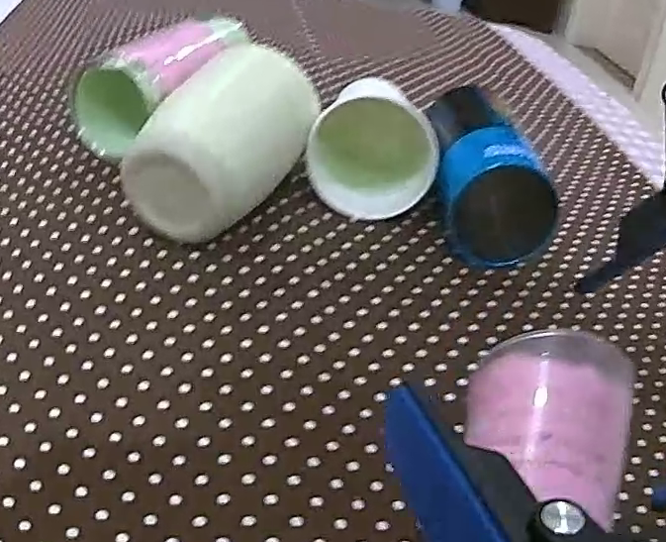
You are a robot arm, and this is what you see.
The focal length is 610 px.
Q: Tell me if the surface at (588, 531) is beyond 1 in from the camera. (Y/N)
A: Y
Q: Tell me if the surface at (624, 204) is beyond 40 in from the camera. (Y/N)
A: N
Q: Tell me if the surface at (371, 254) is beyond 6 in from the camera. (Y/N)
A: Y
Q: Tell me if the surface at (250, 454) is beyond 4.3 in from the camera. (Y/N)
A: Y
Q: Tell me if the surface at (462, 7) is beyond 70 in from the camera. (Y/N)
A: Y
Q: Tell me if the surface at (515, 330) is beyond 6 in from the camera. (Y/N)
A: Y
